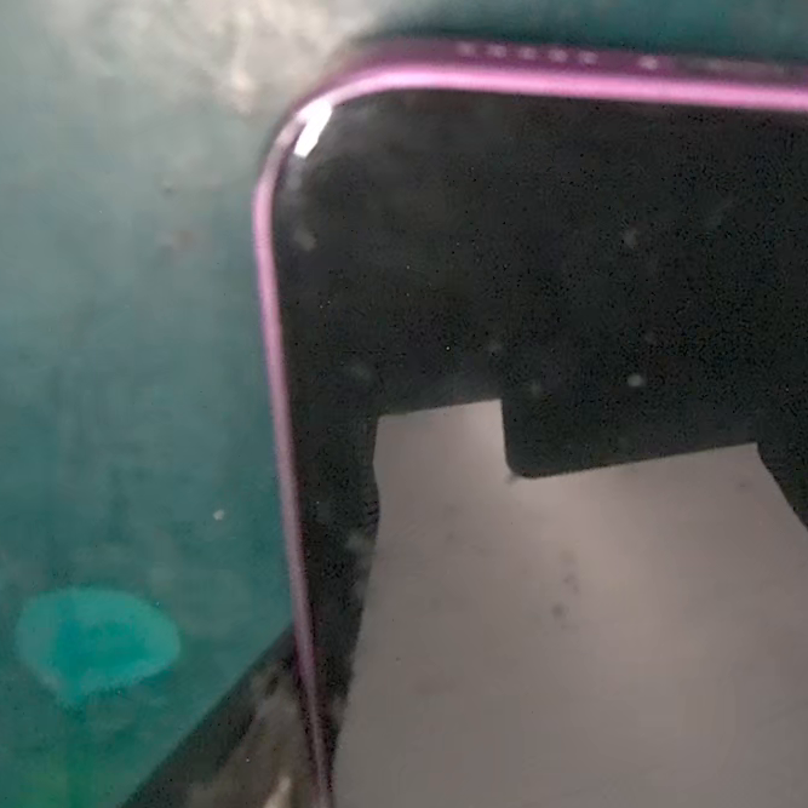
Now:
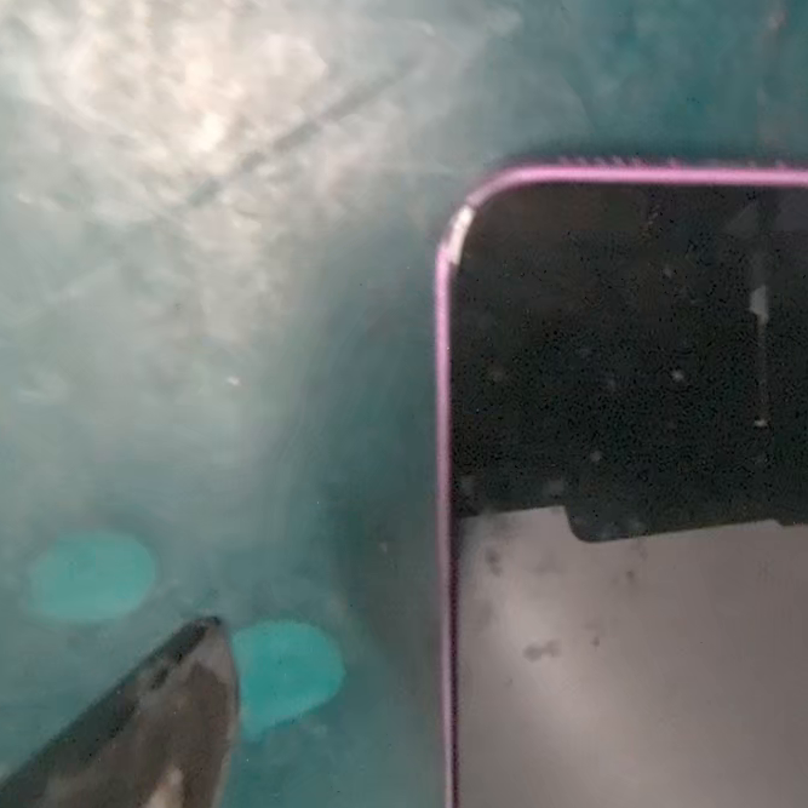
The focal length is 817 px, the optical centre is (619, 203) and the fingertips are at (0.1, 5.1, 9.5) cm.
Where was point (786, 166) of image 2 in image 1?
out of view
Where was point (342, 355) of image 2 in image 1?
[130, 278]
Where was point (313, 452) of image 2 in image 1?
[105, 400]
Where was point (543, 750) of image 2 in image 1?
[439, 733]
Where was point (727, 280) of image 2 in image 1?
[719, 252]
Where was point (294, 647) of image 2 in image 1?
[111, 616]
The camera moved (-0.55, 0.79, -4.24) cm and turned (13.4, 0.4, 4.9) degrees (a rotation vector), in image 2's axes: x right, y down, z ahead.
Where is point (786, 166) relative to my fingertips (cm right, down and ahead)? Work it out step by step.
Same point in image 1: out of view, so can't triangulate
Depth ~ 11.0 cm
Right of the camera = (x - centre x) * depth / focal length = (786 - 619) * 11.0 / 817 = 2.2 cm
Down from the camera = (y - centre y) * depth / focal length = (166 - 203) * 11.0 / 817 = -0.5 cm
Offset = (right, down, depth) - fingertips = (2.2, -0.5, 11.0) - (0.1, 5.1, 9.5) = (2.1, -5.6, 1.5) cm
Is that point where the fingertips would close? no
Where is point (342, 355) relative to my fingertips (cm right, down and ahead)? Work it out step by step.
Same point in image 1: (130, 278)
Lens distortion: small
Without the rotation = (130, 278) rotated by (-13.4, -0.4, -4.9) degrees = (111, 525)
Disparity in x = 111 - 342 = -231 px
Pixels from centre = 111 - 619 = -508 px
Depth = (focal length * move right - pixels from centre * move ahead) / disparity = (817 * (-0.55) - (-508) * (-4.24)) / (-231) = (-449.35 - 2153.92) / (-231) = -2603.27 / (-231) = 11.3 cm
Right of the camera = (x - centre x) * depth / focal length = (342 - 619) * 11.3 / 817 = -3.8 cm
Down from the camera = (y - centre y) * depth / focal length = (355 - 203) * 11.3 / 817 = 2.1 cm
Offset = (right, down, depth) - fingertips = (-3.8, 2.1, 11.3) - (0.1, 5.1, 9.5) = (-3.9, -3.0, 1.8) cm
Is that point where the fingertips would close? no
